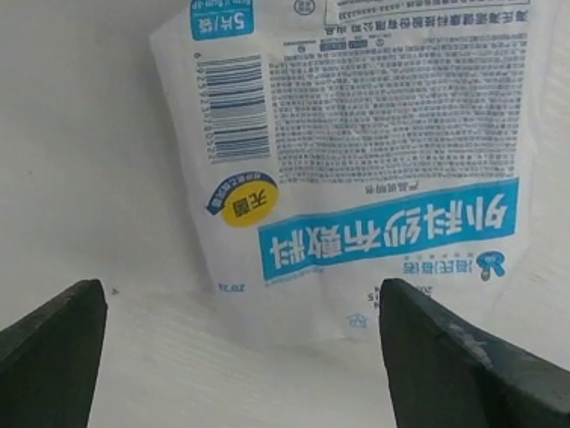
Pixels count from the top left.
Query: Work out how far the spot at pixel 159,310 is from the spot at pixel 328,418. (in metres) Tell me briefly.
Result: approx 0.074 m
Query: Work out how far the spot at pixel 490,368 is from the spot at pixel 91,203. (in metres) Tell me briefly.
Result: approx 0.134 m
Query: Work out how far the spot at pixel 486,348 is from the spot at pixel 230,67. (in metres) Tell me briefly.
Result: approx 0.090 m
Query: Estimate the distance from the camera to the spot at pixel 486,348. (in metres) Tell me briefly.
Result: Estimated at 0.099 m.
